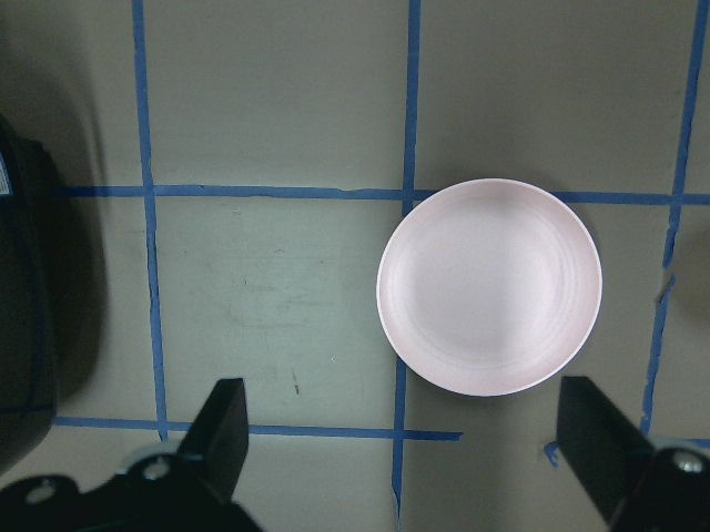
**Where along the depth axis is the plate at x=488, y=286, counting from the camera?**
About 48 centimeters.

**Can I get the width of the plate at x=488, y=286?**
About 20 centimeters.

